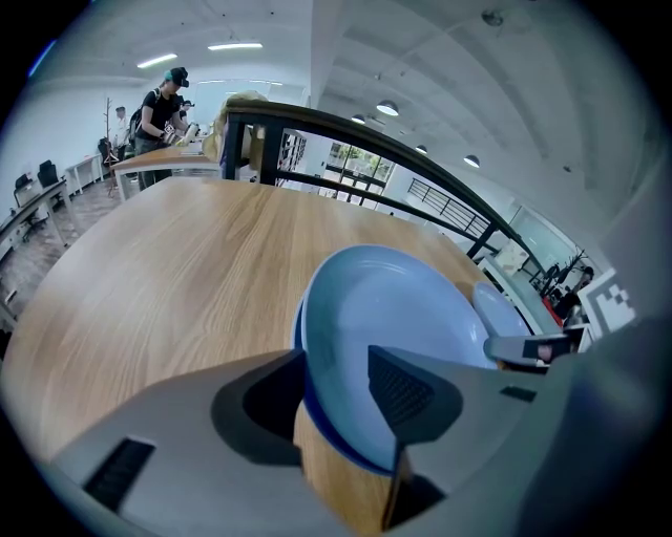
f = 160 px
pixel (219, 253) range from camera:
191 mm.
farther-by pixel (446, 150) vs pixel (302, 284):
4039 mm.
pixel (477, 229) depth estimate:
3915 mm.
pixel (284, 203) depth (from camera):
361 mm.
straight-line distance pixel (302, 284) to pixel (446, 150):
7198 mm.
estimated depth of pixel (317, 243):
276 mm.
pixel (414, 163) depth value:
522 mm.
